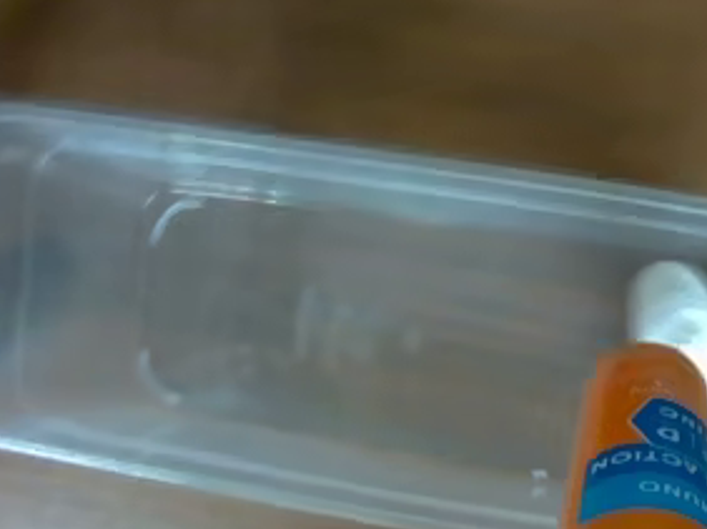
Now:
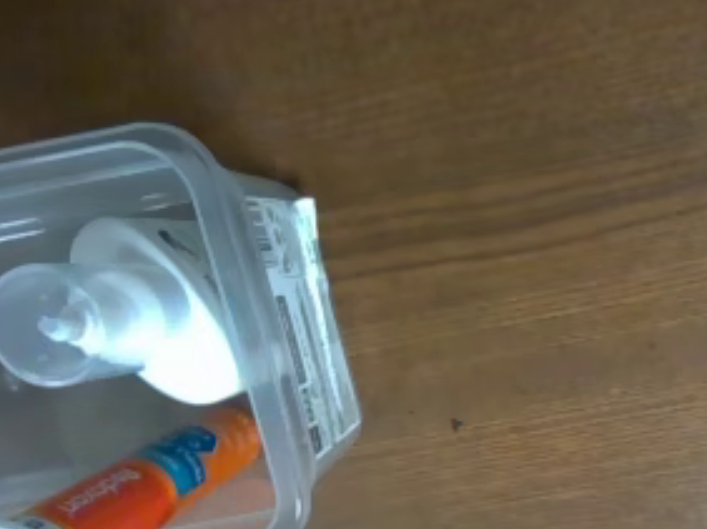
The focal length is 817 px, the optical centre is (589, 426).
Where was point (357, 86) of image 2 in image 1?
out of view
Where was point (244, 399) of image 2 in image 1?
hidden
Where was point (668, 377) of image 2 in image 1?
out of view
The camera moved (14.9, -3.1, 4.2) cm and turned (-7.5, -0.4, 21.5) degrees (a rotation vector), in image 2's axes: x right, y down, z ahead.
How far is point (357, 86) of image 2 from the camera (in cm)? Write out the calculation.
Match in image 1: out of view, so can't triangulate
Depth ≈ 31.4 cm
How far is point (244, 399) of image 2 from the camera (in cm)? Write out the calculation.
Match in image 1: hidden, so can't triangulate
Depth ≈ 34.2 cm
